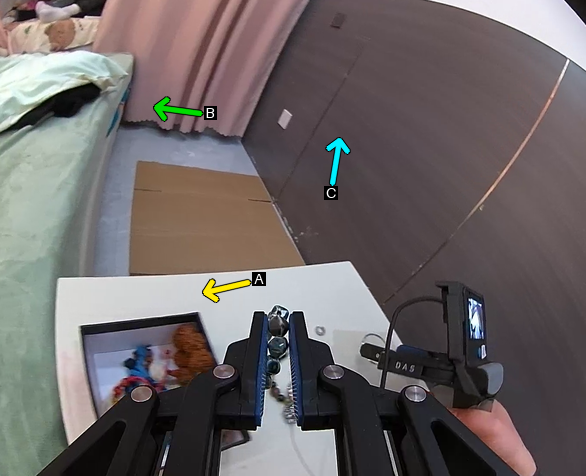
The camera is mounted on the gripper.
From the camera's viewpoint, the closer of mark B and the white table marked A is the white table marked A.
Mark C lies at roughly 99.0 cm from the camera.
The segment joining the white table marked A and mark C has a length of 87.3 cm.
